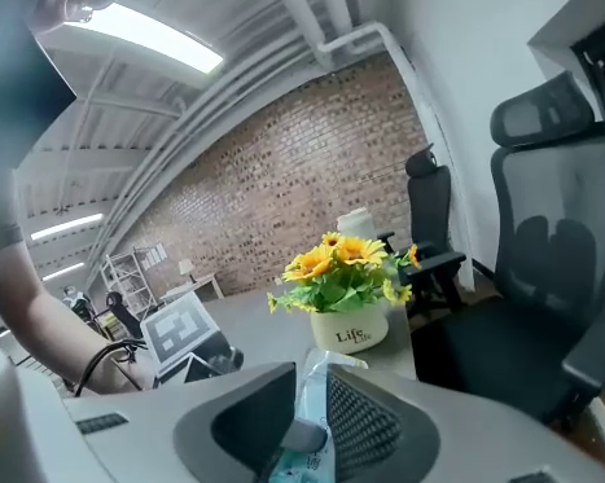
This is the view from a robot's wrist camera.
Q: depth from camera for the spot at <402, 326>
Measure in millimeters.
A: 273
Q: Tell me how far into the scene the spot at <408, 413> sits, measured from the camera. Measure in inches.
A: 2.2
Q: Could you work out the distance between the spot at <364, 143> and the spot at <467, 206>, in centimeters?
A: 111.5
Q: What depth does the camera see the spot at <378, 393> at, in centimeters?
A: 6.6
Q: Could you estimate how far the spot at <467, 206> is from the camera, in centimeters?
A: 141.8
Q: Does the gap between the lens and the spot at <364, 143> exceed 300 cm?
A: No.
